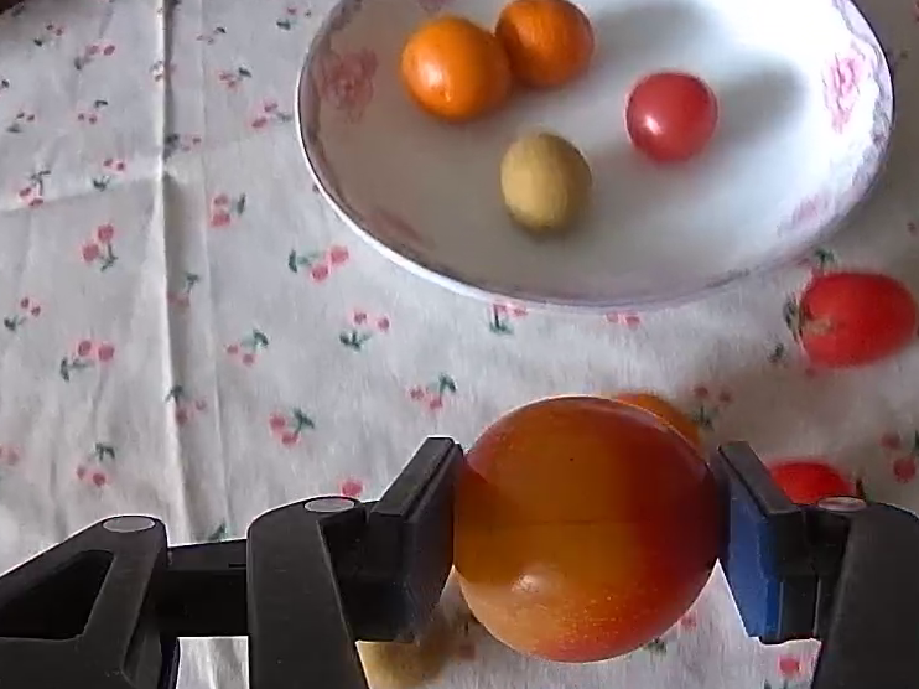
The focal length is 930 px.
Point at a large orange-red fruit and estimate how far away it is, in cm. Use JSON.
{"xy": [585, 527], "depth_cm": 12.4}
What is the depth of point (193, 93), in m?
0.322
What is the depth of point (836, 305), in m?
0.241
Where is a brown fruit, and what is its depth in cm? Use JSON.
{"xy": [546, 180], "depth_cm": 25.9}
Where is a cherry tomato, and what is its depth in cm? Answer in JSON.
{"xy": [668, 117], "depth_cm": 27.8}
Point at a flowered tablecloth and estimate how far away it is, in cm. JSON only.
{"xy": [40, 283], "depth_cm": 26.6}
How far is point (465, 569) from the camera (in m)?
0.130
